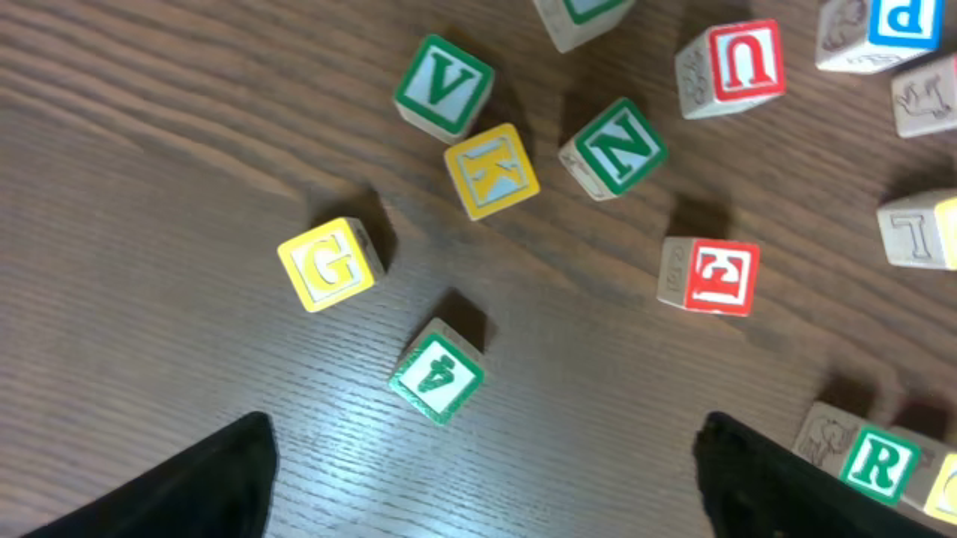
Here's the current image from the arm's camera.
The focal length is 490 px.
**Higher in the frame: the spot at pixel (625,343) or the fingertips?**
The spot at pixel (625,343) is higher in the frame.

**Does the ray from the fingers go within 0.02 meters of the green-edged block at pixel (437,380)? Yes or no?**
no

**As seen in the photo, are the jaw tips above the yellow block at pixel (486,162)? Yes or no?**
No.

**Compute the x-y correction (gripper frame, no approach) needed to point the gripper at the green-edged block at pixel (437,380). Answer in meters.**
Shift 0.018 meters left and 0.055 meters down.

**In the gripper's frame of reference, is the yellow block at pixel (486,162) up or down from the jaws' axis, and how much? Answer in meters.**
Go 0.026 meters up.

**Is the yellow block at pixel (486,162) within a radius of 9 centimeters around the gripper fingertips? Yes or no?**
no

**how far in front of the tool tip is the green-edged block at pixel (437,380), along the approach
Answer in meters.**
Around 0.087 meters forward.

